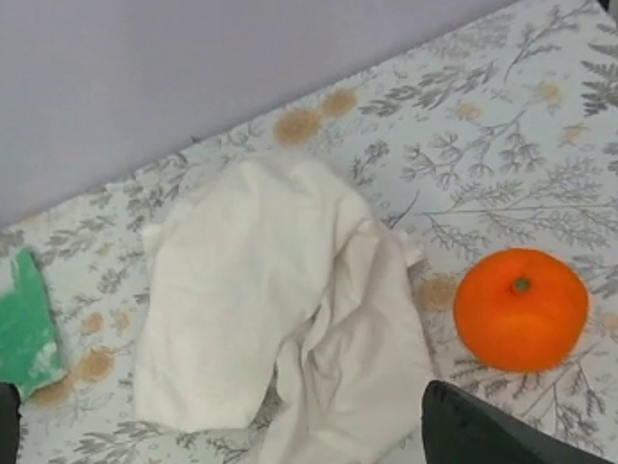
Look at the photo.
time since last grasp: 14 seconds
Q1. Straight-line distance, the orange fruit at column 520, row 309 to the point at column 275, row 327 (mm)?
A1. 141 mm.

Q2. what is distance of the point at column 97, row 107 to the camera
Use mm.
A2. 564 mm.

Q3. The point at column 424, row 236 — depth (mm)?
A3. 513 mm.

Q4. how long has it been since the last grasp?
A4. it's been 14 seconds since the last grasp.

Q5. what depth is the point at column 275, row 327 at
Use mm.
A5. 425 mm.

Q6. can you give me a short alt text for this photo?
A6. an orange fruit beside a crumpled white cloth on a botanical-patterned surface.

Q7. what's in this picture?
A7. a crumpled white cloth and an orange fruit sit on a surface with a leafy print, with part of a green and white item at the left edge.

